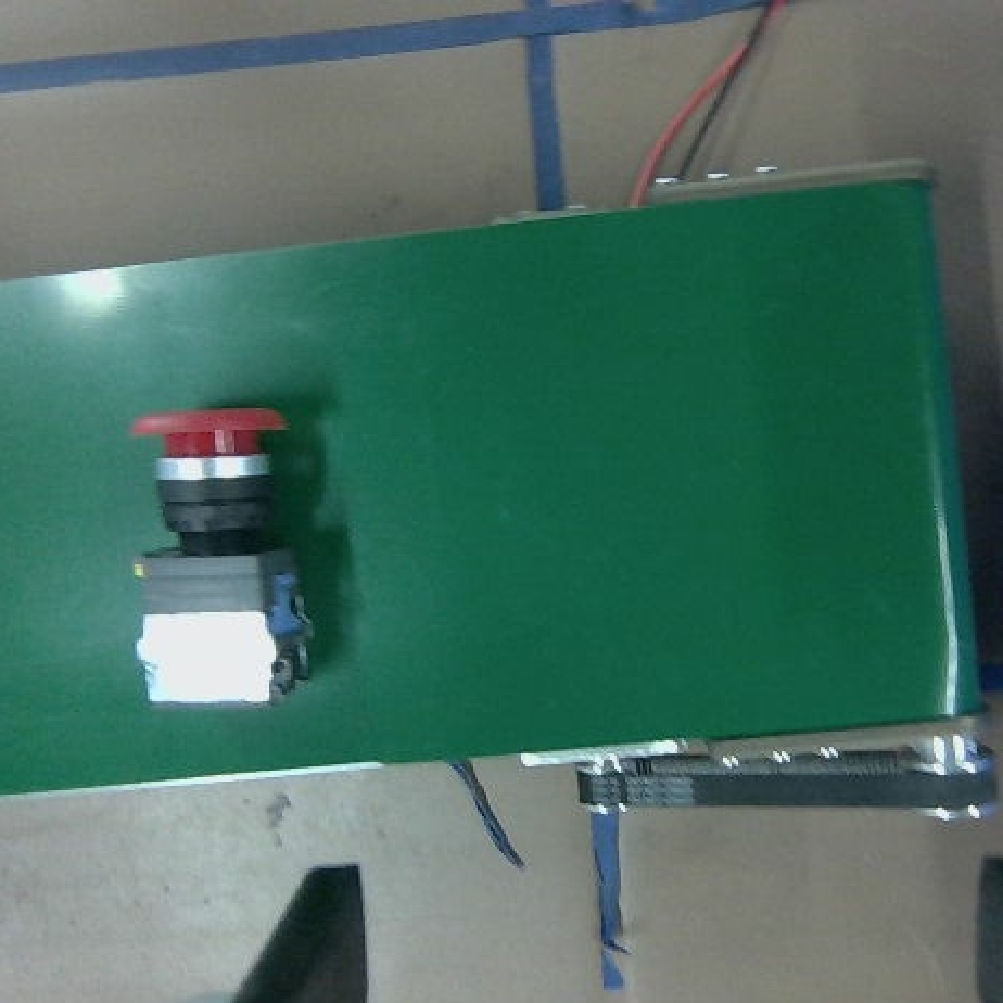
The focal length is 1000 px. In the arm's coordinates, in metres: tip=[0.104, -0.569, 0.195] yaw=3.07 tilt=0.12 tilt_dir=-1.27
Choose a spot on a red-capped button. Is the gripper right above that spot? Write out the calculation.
Red-capped button: at (207, 433)
Going straight down, the gripper lands at: (655, 736)
Offset right in the image ≈ -0.123 m
Offset up in the image ≈ 0.087 m
Image right, in the arm's axes = (cos(yaw), sin(yaw)) = (cos(3.07), sin(3.07)) = (-0.997, 0.072)
Image up, in the arm's axes = (-sin(yaw), cos(yaw)) = (-0.072, -0.997)
Move = offset right · image right + offset up · image up = -0.123 · (-0.997, 0.072) + 0.087 · (-0.072, -0.997) = (0.116, -0.096) m
New position = tip + move = (0.104, -0.569) + (0.116, -0.096) = (0.220, -0.665) m
Distance to move = √(0.116² + (-0.096)²) = 0.151 m
Lined up (within 0.02 m)? 0.151 ≥ 0.02, so no
